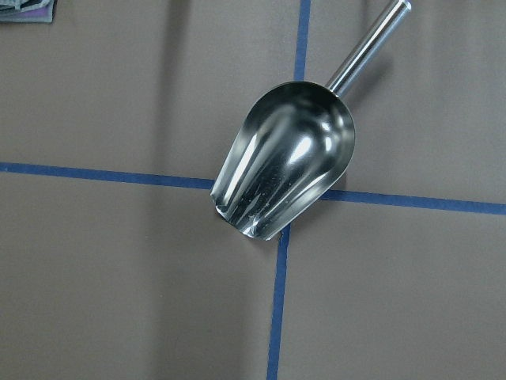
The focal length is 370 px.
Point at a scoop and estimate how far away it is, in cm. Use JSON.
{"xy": [294, 142], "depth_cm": 32.6}
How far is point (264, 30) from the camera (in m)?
0.364
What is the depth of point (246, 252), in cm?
34.9
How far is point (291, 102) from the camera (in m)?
0.319
